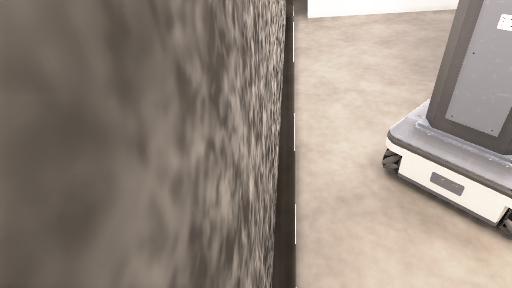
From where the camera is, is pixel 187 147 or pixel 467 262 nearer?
pixel 187 147

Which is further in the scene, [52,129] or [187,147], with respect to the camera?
[187,147]

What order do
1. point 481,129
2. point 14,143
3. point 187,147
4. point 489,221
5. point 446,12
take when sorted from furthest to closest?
point 446,12
point 489,221
point 481,129
point 187,147
point 14,143

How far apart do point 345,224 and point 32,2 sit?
1.078m

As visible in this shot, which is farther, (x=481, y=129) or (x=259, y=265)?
(x=481, y=129)

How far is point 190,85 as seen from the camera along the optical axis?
21.6 cm

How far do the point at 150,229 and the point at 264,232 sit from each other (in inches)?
23.11

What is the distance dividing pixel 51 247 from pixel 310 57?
7.251ft

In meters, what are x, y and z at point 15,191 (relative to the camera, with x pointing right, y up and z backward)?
(-0.061, -0.012, -0.080)

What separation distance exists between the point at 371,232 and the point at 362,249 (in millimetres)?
75

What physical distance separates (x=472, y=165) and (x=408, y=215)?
0.828ft

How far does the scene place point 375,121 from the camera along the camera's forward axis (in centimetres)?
150.9

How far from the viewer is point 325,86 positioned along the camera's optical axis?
1.824 m

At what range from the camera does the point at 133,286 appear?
0.137m

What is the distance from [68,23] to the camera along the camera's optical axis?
0.326ft

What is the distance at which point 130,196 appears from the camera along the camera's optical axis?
0.136m

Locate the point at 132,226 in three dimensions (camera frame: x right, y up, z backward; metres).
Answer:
(-0.053, -0.036, -0.137)

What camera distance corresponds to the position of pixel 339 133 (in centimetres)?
145.7

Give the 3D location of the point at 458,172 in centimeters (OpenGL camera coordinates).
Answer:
(61.5, -8.7, -96.3)

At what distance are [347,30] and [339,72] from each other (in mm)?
773

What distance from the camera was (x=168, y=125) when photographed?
0.582 feet

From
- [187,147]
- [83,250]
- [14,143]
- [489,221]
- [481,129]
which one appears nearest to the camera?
[14,143]

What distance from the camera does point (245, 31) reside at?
0.465 meters
